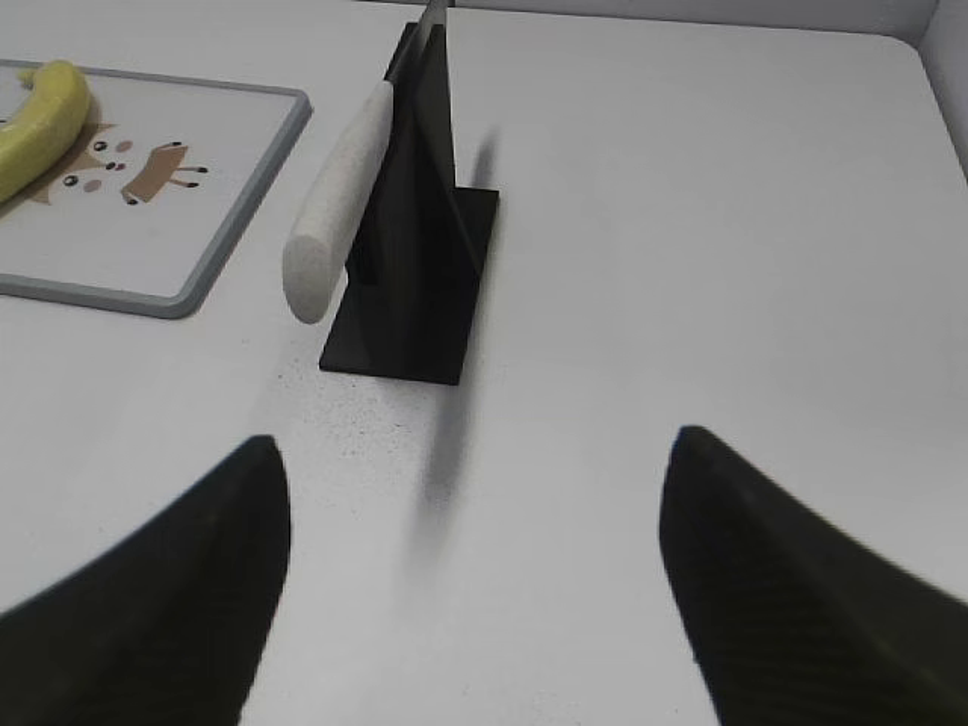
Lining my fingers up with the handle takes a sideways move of 5.0 centimeters to the left.
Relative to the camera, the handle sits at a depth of 27.3 centimeters.
